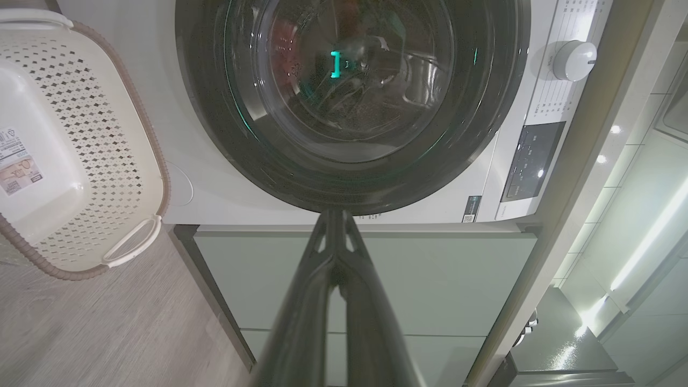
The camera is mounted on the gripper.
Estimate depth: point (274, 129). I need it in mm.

roughly 446 millimetres

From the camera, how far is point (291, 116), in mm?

roughly 457 millimetres

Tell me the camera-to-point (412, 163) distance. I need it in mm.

roughly 446 millimetres

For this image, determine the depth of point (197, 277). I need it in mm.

roughly 770 millimetres

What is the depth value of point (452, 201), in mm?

roughly 501 millimetres

